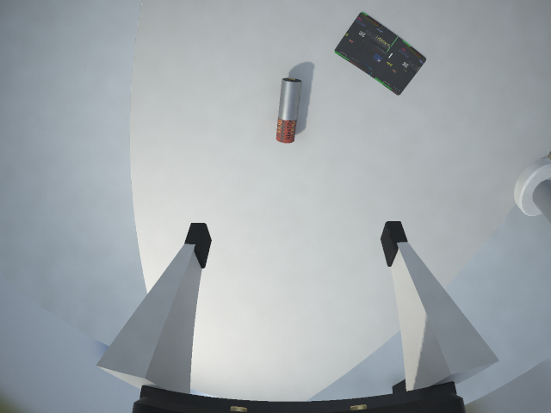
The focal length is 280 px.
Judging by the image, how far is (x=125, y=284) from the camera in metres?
2.22

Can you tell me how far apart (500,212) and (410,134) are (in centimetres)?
20.2

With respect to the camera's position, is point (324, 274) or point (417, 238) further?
point (324, 274)

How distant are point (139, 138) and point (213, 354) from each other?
2.170 feet

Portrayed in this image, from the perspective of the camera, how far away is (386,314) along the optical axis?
0.50m

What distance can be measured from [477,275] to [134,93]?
202.4cm

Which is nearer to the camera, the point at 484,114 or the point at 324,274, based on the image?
the point at 484,114

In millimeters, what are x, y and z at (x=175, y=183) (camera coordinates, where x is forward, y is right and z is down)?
(391, -147, -33)

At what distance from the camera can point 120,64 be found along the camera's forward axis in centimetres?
109.7

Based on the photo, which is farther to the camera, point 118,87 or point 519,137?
point 118,87

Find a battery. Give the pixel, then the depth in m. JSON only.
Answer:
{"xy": [288, 109], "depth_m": 0.282}

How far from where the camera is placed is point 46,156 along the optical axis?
1.52 metres

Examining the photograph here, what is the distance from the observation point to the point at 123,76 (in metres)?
1.13

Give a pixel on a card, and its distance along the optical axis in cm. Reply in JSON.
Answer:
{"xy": [380, 53], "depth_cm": 24.6}

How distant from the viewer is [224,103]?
1.018ft

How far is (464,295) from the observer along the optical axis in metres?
1.62

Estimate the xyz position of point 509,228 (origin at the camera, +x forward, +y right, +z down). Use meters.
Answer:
(1.240, 1.367, 0.132)

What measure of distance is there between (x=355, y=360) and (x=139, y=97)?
0.74 meters

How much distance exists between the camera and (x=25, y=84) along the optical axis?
1210 millimetres
